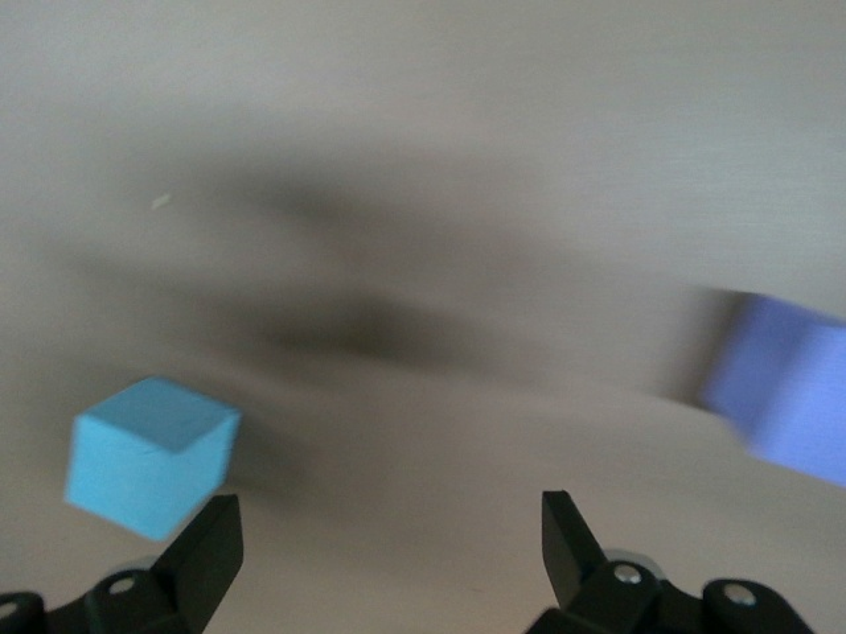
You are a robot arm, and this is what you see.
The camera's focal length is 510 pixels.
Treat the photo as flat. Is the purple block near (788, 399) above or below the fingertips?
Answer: above
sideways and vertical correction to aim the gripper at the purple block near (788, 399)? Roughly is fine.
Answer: right by 153 mm, up by 24 mm
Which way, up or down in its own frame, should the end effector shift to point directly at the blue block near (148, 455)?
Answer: down
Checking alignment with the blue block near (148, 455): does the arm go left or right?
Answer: left
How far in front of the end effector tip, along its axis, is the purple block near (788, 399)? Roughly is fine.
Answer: about 36 mm
